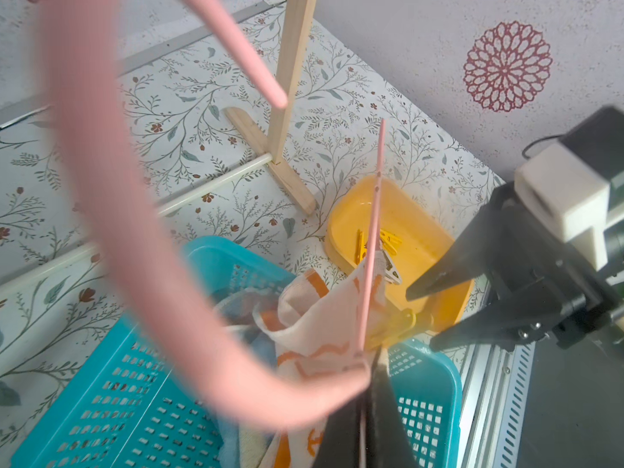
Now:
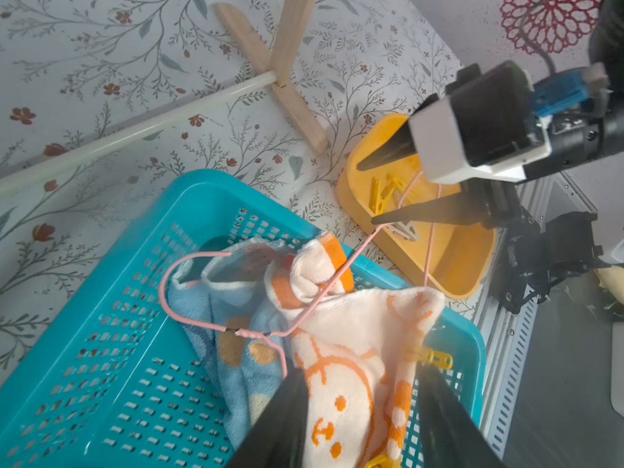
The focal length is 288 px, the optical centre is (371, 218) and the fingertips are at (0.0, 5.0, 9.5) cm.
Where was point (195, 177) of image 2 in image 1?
[198, 243]
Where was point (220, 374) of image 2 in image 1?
[218, 413]
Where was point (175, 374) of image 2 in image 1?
[181, 413]
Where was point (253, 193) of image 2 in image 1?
[245, 251]
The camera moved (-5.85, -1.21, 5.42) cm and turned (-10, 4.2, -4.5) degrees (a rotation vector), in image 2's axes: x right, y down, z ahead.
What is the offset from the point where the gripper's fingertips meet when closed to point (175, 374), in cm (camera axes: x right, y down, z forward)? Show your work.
In image 1: (181, 413)
Lens distortion: small, but non-square pixels can throw off triangulation
Estimated depth ~ 26.8 cm
Right of the camera ~ -18.1 cm
Down from the camera ~ 13.7 cm
From the fingertips = (right, down, depth) - fingertips = (-18.1, 13.7, 26.8) - (0.0, 5.0, 9.5) = (-18.1, 8.7, 17.3) cm
Would closing now pinch that exact spot? no
